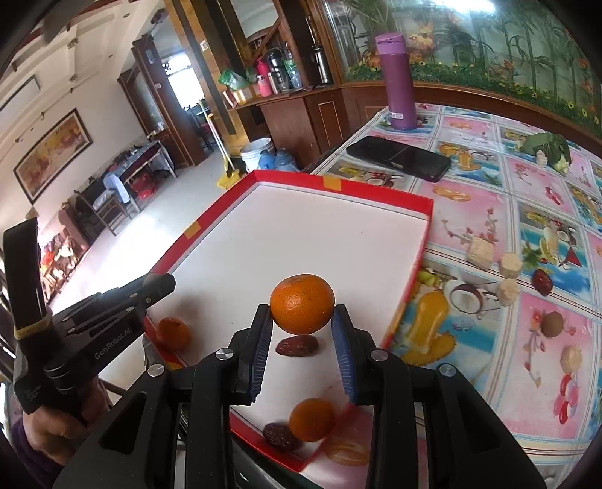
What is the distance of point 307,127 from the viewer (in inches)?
54.38

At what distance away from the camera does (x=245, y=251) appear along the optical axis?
0.259 metres

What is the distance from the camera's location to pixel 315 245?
0.239 meters

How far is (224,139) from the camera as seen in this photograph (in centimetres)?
211.7

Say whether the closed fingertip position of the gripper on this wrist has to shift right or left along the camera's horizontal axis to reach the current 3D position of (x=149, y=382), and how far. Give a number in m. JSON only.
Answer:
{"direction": "left", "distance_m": 0.050}

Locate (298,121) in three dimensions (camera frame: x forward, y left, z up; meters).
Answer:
(1.378, 0.005, 0.869)

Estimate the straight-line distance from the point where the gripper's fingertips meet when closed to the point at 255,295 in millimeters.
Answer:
96

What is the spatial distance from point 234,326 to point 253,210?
16.9 cm

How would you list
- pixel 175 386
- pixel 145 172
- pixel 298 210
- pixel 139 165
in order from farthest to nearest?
pixel 145 172, pixel 139 165, pixel 298 210, pixel 175 386

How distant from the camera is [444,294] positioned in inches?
6.65

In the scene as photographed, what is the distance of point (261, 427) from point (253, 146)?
2.032 m

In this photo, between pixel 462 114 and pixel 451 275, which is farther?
pixel 462 114

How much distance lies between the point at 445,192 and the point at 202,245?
1.080ft

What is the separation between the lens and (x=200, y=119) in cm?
314.6

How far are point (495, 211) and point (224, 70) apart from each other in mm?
2129

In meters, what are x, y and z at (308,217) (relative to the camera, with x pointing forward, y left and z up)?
(0.271, -0.011, 0.040)

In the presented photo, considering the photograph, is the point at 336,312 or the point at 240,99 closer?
the point at 336,312

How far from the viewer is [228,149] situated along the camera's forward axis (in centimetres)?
220.8

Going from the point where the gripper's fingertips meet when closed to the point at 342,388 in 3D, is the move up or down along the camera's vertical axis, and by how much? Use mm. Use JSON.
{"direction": "down", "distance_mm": 62}

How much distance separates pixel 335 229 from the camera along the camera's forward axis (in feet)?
0.813

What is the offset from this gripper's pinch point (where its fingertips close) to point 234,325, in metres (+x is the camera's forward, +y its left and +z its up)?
(0.068, 0.060, -0.032)

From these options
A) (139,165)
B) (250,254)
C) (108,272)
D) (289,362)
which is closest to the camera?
(289,362)

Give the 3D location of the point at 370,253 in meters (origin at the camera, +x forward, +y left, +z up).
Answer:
(0.215, -0.069, -0.002)

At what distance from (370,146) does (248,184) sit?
8.37 inches

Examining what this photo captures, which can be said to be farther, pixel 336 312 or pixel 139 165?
pixel 139 165

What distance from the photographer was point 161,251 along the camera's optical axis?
1.831 m

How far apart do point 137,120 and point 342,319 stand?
535.7cm
